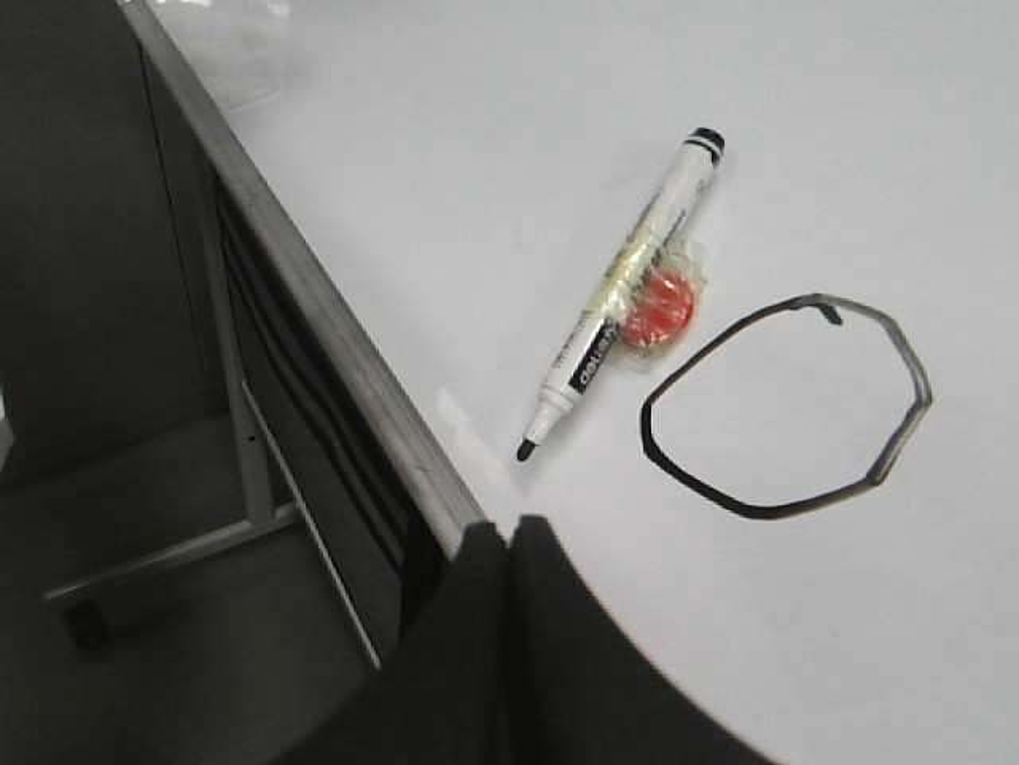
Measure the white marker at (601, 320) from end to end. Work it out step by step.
True size ≈ 14.2 cm
Endpoints: (519, 459), (714, 132)
Apparent size = √((714 − 519)² + (459 − 132)²) = 381 px
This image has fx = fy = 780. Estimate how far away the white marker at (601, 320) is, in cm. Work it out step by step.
Distance from the camera = focal length × true size ÷ apparent size = 780 × 14.2 ÷ 381 = 29.1 cm
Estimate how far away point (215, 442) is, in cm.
135.4
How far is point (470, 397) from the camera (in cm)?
30.9
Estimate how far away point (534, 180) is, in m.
0.338
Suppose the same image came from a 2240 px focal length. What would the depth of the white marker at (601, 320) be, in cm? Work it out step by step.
Distance from the camera = focal length × true size ÷ apparent size = 2240 × 14.2 ÷ 381 = 83.5 cm
